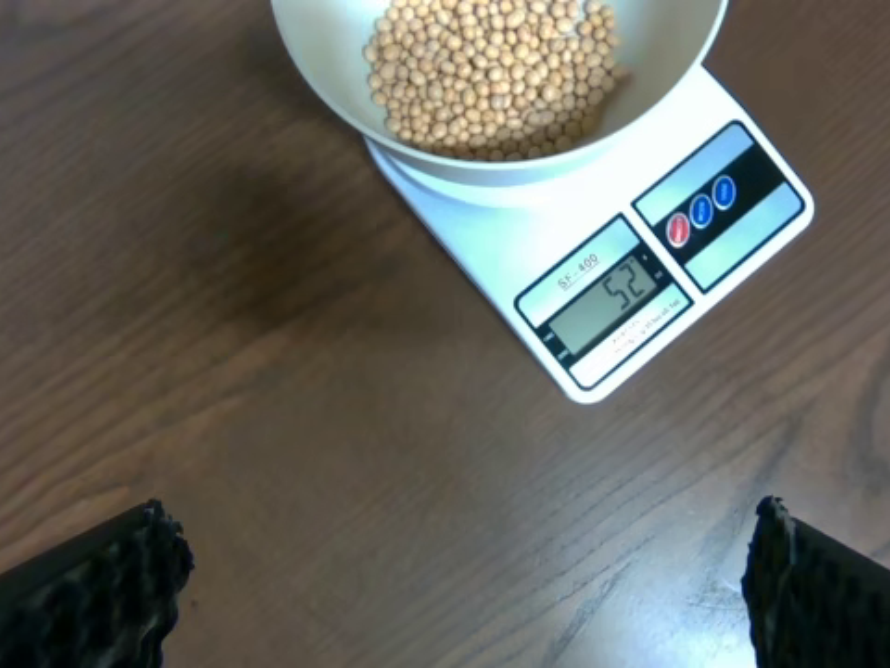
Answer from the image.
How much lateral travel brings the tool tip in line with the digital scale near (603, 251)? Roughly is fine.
right: 6 cm

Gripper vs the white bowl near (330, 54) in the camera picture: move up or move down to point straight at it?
up

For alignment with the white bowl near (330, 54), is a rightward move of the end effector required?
nope

